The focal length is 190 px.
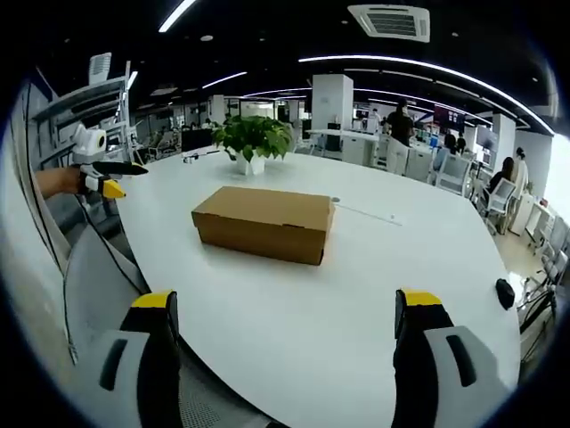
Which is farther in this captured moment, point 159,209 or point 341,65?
point 341,65

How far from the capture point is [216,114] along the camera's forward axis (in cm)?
584.3

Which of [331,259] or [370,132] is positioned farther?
[370,132]

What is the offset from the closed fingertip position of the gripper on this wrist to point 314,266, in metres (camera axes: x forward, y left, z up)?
(0.247, -0.048, -0.059)

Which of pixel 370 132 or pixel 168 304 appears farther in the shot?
pixel 370 132

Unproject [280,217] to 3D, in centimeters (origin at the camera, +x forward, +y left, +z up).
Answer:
(36.8, 1.0, -1.2)

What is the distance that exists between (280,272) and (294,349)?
163 mm

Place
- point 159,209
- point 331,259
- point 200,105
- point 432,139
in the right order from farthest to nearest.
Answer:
point 200,105 → point 432,139 → point 159,209 → point 331,259

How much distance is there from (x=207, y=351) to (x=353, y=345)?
0.22 meters

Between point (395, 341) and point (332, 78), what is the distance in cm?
619.8

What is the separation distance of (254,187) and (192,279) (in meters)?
0.49

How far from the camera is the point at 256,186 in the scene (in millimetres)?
759

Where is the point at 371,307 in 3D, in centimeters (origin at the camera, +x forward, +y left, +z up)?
(27.4, -15.1, -17.0)

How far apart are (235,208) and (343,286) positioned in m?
0.28

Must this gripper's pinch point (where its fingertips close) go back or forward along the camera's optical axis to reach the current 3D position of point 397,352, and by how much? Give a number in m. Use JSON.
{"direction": "back", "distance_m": 0.072}

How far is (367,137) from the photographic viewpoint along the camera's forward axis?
2.85 m

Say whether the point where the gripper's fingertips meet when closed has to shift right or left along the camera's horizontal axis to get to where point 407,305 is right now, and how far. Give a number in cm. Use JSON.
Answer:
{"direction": "right", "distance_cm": 5.4}

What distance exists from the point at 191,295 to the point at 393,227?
1.775ft

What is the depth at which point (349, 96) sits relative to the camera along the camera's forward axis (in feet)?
16.29

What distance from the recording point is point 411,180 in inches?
34.73

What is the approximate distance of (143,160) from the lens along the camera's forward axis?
4.15 m

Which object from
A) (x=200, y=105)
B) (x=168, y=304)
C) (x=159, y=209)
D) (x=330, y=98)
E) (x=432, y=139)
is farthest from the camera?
(x=200, y=105)

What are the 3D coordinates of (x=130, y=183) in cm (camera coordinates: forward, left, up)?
(91.2, 102.4, 18.1)

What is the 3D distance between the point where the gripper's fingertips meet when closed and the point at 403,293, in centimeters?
7.1

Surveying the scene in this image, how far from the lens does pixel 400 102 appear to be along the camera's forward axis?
2.02 metres

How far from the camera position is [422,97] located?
4019 millimetres

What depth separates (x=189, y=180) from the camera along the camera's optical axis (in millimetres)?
866
